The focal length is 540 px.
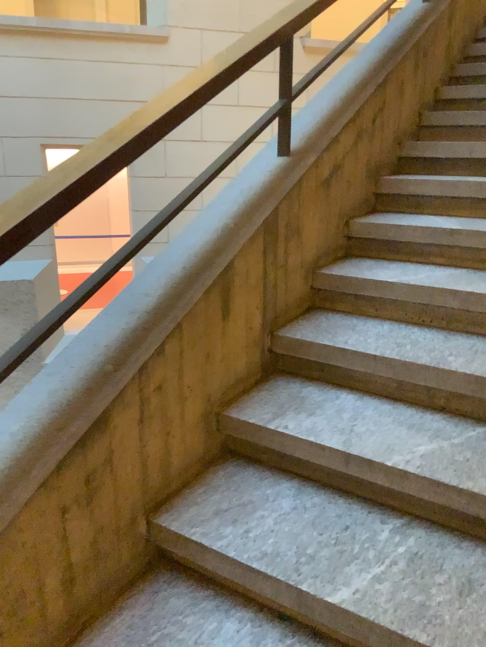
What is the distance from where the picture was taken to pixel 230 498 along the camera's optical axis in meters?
1.42

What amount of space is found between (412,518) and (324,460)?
10.1 inches

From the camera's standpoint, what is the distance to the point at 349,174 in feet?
7.21

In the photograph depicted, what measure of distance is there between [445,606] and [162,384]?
79 centimetres

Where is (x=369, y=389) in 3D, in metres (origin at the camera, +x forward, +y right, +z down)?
(1.68, 0.40, 0.23)

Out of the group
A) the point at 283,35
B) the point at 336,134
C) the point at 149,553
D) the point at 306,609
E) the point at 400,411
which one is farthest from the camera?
the point at 336,134

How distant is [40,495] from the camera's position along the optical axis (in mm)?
1063

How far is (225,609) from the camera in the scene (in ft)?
4.17

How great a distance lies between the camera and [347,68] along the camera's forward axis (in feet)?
7.94

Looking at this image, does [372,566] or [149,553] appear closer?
[372,566]

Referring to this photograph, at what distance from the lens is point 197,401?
4.91 ft

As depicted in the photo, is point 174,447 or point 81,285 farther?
point 174,447

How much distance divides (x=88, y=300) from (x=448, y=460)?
0.97 metres

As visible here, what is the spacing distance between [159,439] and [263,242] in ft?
2.27

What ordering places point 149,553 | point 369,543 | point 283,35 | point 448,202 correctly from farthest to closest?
1. point 448,202
2. point 283,35
3. point 149,553
4. point 369,543

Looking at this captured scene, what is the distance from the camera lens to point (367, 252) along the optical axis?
86.3 inches

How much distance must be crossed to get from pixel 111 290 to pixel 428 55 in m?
2.40

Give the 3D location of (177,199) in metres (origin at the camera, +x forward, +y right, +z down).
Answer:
(1.49, -0.18, -0.33)

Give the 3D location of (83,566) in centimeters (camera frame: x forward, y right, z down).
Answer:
(120, -35, 56)

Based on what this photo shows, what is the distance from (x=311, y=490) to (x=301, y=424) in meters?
0.18

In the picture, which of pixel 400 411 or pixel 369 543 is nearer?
pixel 369 543

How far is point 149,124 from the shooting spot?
126cm

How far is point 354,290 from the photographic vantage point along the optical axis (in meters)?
1.96
